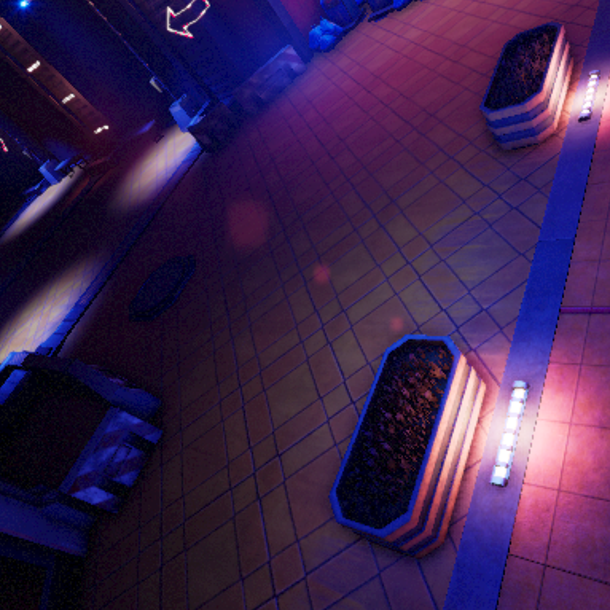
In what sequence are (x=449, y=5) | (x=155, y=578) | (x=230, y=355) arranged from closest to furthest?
(x=155, y=578)
(x=230, y=355)
(x=449, y=5)

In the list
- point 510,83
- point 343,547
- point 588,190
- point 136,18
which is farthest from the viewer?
point 136,18

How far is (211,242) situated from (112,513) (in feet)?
21.7

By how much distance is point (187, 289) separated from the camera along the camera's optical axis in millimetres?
12369

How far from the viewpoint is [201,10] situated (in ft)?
56.3

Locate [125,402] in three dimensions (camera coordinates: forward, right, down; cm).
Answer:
(960, -315, 174)

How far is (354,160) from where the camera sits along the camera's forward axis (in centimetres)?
1130

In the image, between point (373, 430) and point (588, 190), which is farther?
point (588, 190)

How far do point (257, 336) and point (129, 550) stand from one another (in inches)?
151

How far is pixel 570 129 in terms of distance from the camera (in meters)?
7.61

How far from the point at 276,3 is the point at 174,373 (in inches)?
493

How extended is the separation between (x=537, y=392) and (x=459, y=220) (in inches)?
136

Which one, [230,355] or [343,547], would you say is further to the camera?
[230,355]

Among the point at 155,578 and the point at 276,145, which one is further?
the point at 276,145

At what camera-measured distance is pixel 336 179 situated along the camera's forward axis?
36.9ft

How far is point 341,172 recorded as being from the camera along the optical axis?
445 inches

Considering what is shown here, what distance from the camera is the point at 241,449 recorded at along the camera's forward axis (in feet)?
26.0

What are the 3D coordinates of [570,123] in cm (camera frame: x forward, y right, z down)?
(770, 428, -292)

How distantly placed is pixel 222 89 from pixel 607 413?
18299 mm

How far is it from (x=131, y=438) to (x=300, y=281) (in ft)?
13.1

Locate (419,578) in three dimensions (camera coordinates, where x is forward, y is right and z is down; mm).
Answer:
(5118, 1192, 2799)

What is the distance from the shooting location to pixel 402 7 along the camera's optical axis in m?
15.1

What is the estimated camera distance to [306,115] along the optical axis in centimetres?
1457
